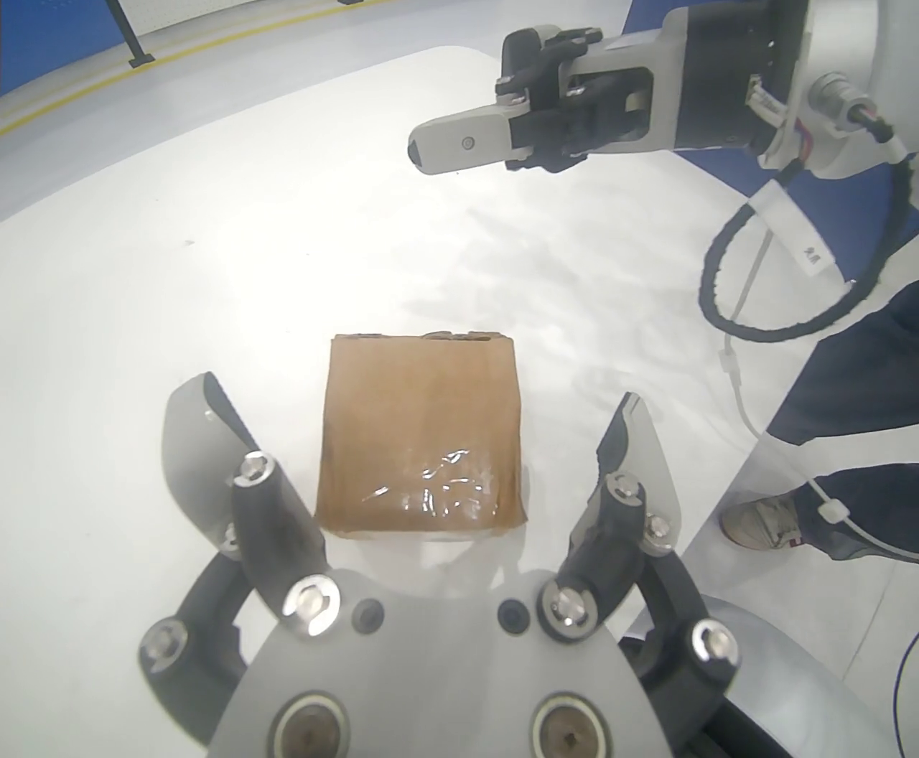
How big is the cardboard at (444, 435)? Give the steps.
Real size ≈ 7.7 cm
Opposite edges: (323, 435), (519, 435)
Apparent size = 519 - 323 = 196 px
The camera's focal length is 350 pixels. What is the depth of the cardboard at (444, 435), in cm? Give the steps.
Distance = focal length × real size / apparent size = 350 × 7.7 / 196 = 13.8 cm
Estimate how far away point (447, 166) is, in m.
0.157
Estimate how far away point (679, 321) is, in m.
0.266
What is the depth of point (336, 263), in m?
0.283
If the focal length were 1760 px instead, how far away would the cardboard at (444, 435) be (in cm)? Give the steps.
Distance = focal length × real size / apparent size = 1760 × 7.7 / 196 = 69.1 cm
